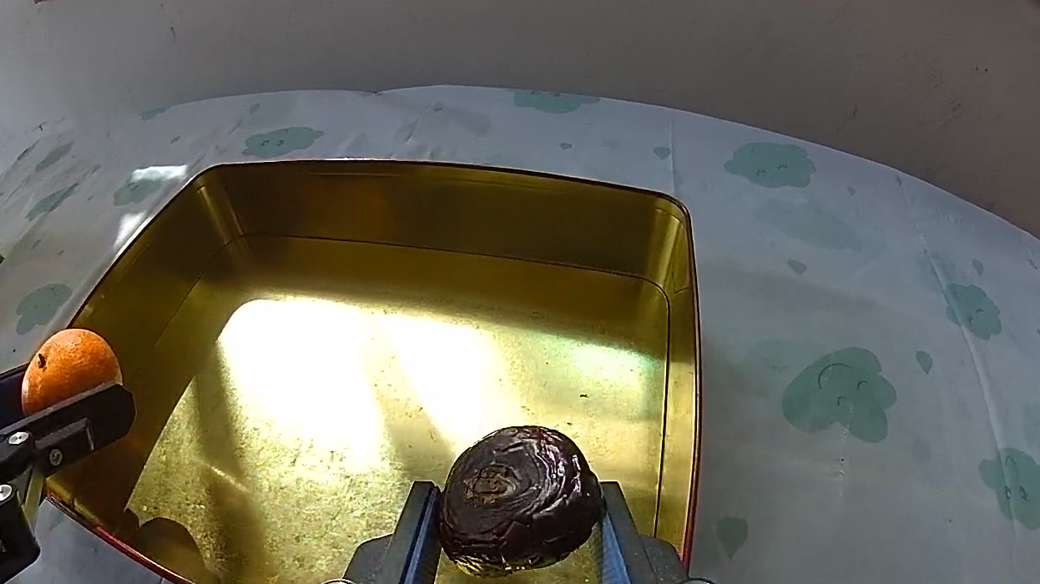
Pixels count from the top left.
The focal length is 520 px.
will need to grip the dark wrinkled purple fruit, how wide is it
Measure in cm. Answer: roughly 3.4 centimetres
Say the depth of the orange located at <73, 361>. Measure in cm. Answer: I'd say 12.1 centimetres.
